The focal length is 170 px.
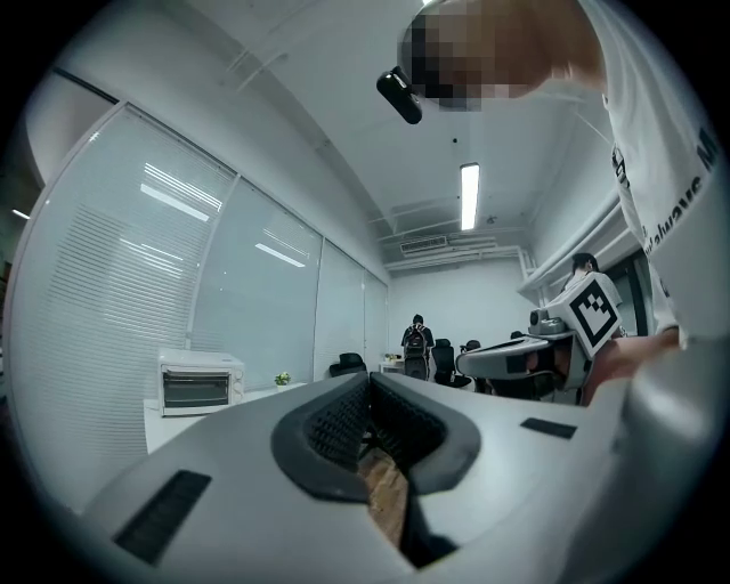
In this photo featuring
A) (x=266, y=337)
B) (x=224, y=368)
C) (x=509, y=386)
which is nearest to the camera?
(x=509, y=386)

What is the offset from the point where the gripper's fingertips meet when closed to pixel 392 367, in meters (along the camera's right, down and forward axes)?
(0.474, 1.344, 2.756)

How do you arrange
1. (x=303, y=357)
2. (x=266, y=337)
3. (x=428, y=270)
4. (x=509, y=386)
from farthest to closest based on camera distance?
(x=428, y=270) > (x=303, y=357) > (x=266, y=337) > (x=509, y=386)

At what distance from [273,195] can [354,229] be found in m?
1.48

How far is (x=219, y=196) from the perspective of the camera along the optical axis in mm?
889

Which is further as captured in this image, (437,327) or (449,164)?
(437,327)

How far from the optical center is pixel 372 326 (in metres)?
2.86

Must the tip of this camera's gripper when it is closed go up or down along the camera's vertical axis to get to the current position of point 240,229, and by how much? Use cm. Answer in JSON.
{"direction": "up", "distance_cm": 48.8}

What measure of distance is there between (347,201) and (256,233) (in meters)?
1.75

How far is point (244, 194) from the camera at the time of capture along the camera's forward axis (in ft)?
3.51

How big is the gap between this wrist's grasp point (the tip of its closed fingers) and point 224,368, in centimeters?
90.3

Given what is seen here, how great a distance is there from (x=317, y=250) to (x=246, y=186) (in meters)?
0.94

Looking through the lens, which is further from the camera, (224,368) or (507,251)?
(507,251)

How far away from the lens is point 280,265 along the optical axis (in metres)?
1.37

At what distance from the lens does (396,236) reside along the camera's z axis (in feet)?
11.80

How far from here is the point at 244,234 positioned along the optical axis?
3.542 feet

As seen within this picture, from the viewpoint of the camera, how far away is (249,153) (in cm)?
105.2

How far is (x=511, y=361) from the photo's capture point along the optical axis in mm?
139

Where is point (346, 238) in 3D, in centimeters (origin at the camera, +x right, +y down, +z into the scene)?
(-28.1, -72.4, 238.7)

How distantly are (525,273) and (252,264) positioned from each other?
3.86 m

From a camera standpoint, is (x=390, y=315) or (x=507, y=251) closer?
(x=507, y=251)

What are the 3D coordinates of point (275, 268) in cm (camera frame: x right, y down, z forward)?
(-74.8, -17.2, 131.9)

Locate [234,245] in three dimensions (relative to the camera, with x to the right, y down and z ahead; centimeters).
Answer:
(-91.7, -30.5, 100.8)

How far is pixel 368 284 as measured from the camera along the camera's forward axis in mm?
2920

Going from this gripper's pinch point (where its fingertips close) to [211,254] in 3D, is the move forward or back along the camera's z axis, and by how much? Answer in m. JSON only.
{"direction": "forward", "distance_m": 0.750}

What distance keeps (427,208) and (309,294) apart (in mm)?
2281

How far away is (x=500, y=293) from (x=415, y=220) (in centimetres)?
222.6
